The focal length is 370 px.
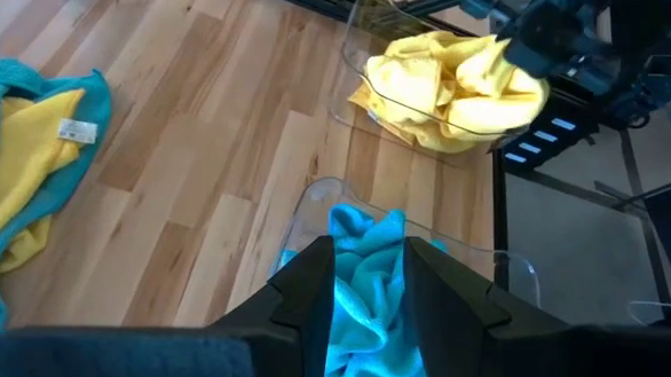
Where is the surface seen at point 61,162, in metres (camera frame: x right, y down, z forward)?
(-0.270, -0.026, 0.365)

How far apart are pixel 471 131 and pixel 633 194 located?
2018mm

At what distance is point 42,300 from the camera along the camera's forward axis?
0.34 metres

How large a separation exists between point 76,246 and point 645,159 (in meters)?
2.66

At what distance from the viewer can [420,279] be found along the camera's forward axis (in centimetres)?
8.8

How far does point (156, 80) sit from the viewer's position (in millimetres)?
463

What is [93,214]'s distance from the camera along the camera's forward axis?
37.8cm

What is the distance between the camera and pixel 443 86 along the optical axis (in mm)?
476

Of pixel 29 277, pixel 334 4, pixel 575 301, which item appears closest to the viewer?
pixel 29 277

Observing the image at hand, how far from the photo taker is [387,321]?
0.30 metres

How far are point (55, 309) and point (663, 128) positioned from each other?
2980mm

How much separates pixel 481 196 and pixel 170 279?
41.6cm

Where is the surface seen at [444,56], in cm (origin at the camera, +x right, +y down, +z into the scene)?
(14.8, -17.8, 49.9)

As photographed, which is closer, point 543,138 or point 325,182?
point 325,182

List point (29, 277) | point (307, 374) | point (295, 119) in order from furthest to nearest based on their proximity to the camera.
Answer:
point (295, 119) → point (29, 277) → point (307, 374)

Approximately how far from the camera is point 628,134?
2.15m

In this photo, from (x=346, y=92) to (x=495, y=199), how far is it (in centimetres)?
26.7

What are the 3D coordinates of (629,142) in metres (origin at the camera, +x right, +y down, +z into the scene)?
(1.709, -0.267, 2.117)

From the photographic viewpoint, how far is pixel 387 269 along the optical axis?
1.141 feet

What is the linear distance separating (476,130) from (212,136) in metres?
0.33

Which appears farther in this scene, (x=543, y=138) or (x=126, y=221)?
(x=543, y=138)

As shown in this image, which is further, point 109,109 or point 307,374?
point 109,109

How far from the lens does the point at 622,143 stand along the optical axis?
2099 mm
